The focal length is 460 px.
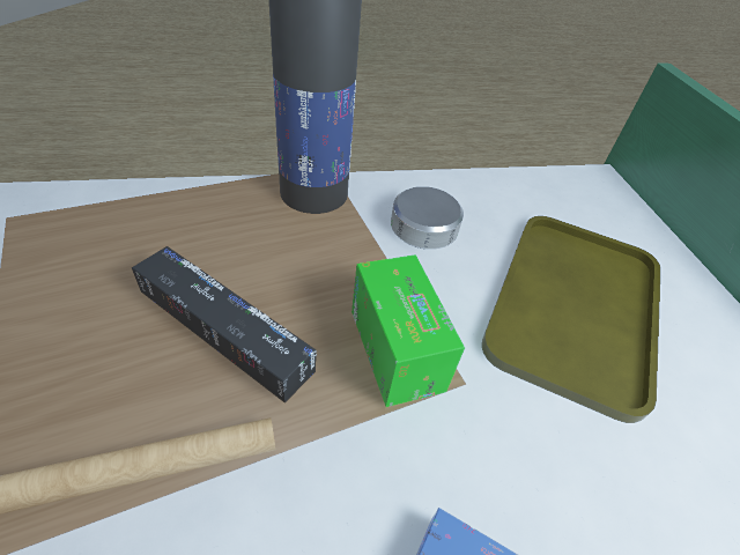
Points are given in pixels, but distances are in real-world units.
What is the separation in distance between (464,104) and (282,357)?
7.205ft

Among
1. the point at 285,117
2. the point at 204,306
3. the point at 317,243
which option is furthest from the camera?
the point at 317,243

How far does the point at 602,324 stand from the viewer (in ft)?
1.619

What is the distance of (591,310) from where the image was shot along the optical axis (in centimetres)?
50.6

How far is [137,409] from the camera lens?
38.3 cm

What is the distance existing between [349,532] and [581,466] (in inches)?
7.84

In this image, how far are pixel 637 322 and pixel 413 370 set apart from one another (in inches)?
11.27

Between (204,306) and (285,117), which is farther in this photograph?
(285,117)

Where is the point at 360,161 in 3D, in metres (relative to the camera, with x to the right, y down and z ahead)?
(-0.040, -0.469, 1.874)

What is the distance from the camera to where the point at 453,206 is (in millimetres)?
558

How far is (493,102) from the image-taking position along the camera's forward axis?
2.352 m

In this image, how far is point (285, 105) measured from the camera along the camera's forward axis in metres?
0.485

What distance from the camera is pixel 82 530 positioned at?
1.057 ft

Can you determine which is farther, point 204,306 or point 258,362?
point 204,306

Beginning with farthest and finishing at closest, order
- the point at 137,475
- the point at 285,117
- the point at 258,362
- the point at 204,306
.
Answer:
the point at 285,117, the point at 204,306, the point at 258,362, the point at 137,475

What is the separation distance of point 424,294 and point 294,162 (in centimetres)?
23.3

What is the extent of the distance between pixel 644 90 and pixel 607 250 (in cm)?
25.5

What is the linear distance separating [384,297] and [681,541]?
0.965ft

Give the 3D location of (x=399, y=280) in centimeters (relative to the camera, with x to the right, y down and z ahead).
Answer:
(2.6, 0.3, 41.3)

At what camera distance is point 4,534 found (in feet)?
1.033

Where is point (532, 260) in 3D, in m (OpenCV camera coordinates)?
(0.193, -0.020, 0.552)

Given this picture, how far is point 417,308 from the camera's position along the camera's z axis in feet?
1.288
